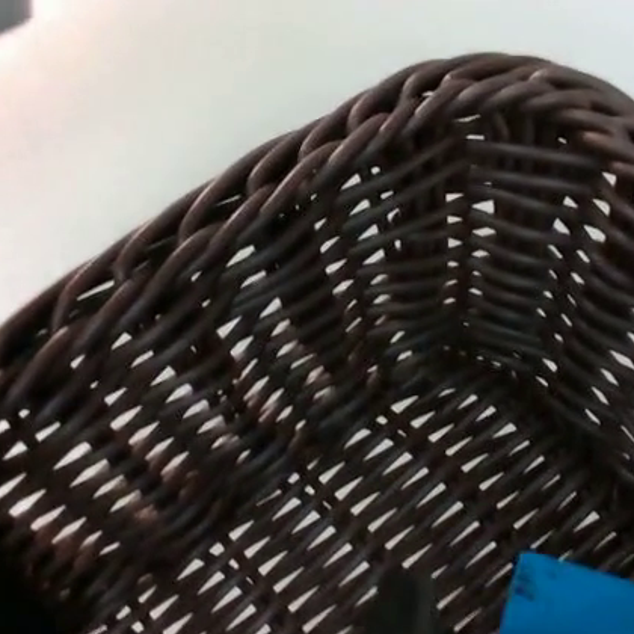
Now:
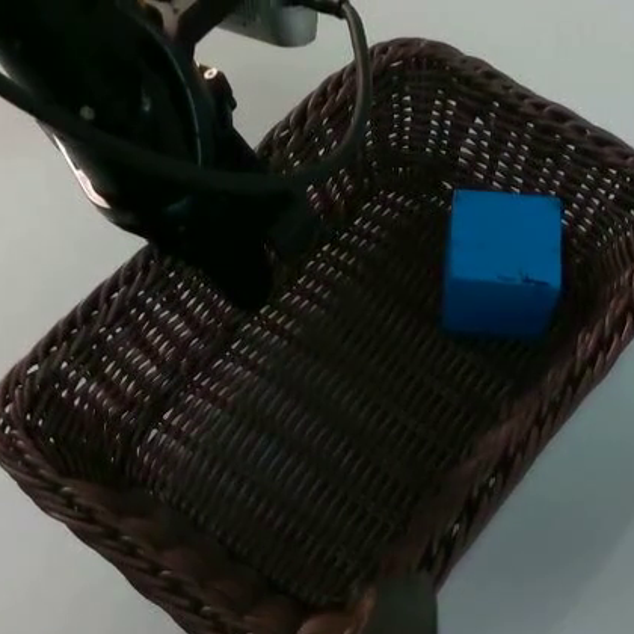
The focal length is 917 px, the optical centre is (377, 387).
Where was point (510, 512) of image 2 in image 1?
out of view
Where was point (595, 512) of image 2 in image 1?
out of view
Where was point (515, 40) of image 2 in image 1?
out of view
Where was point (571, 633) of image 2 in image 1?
out of view
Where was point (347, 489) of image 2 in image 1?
out of view
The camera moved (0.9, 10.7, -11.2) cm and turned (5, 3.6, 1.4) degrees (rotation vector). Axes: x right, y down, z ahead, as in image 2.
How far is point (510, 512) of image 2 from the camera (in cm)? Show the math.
Same point in image 1: out of view, so can't triangulate
Depth ≈ 42.5 cm
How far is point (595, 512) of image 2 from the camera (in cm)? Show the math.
Same point in image 1: out of view, so can't triangulate
Depth ≈ 42.5 cm
